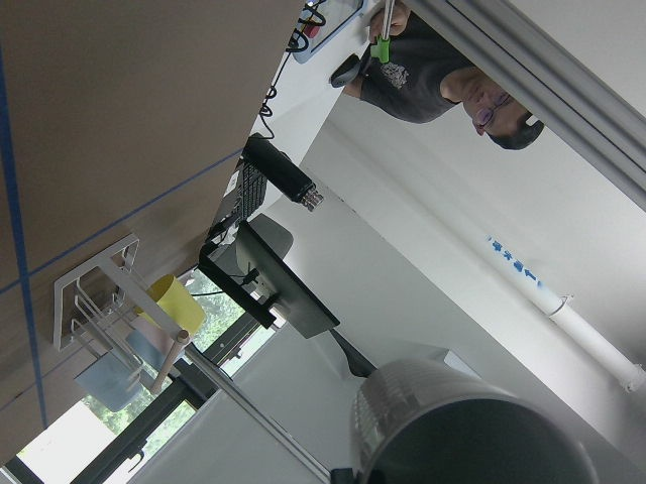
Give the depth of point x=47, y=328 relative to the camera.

around 70.6 centimeters

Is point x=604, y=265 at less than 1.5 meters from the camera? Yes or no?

no

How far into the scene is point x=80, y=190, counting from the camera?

around 50.6 centimeters

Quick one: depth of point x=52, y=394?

around 97.7 centimeters

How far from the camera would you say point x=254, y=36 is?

around 56.5 centimeters

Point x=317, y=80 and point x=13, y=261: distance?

around 87.8 centimeters

